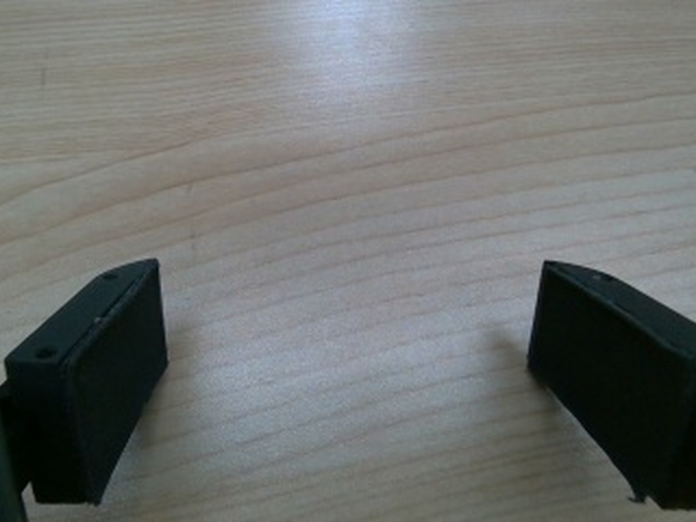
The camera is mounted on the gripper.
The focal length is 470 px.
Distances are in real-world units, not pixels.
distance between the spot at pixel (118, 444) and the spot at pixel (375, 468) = 0.048 metres
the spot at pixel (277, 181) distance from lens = 0.124 metres
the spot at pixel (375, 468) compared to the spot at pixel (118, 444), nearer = the spot at pixel (118, 444)
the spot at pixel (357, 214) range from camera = 0.121 metres
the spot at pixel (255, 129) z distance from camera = 0.132 metres
